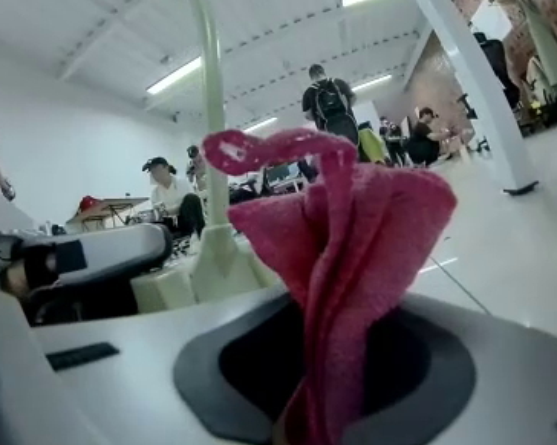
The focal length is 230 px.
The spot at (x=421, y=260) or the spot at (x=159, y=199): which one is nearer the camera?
The spot at (x=421, y=260)
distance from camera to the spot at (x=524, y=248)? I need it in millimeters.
158 millimeters
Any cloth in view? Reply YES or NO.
YES
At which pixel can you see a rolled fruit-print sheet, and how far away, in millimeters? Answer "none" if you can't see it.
none
